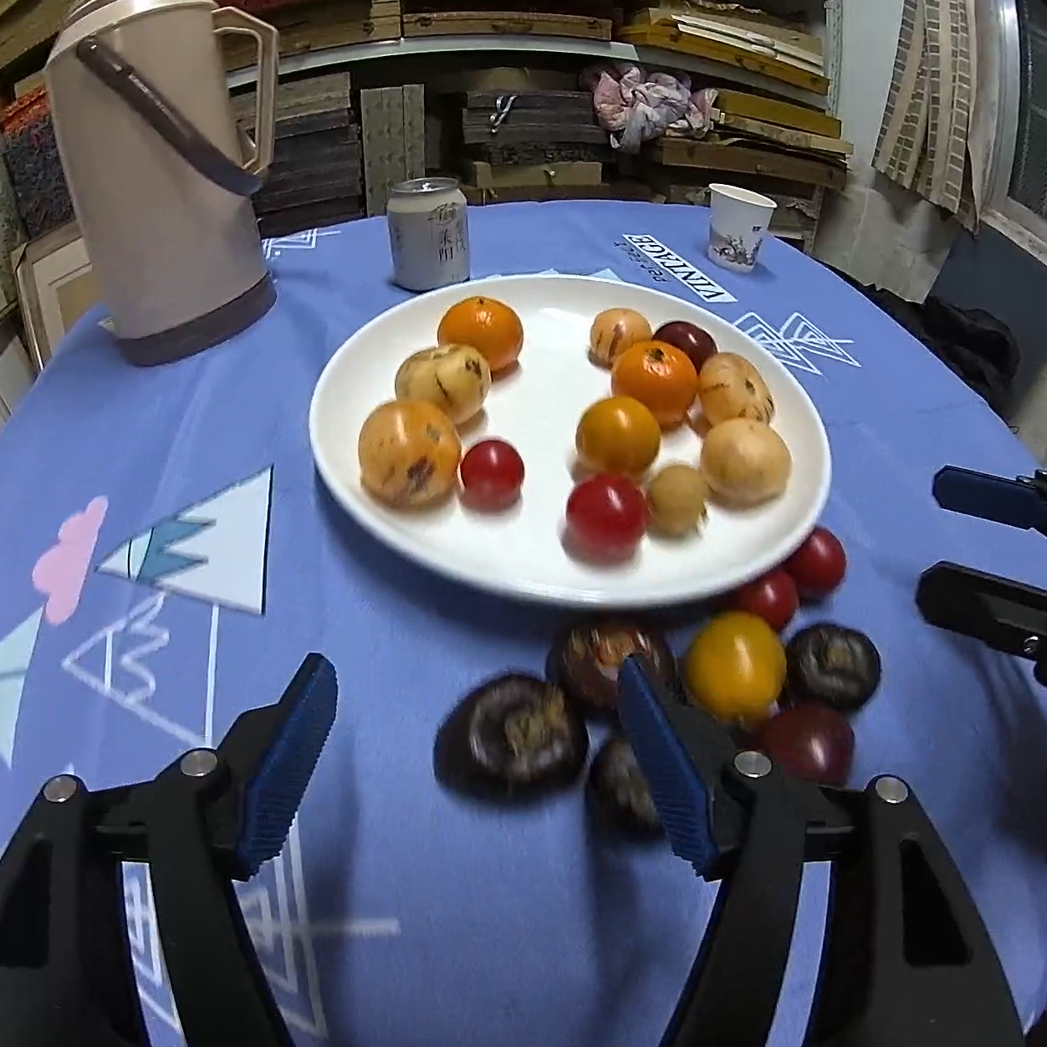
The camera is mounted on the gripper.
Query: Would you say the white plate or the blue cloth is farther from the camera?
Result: the white plate
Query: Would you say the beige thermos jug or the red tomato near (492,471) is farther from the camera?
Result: the beige thermos jug
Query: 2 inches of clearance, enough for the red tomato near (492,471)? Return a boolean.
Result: true
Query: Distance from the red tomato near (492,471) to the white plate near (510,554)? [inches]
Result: 1.3 inches
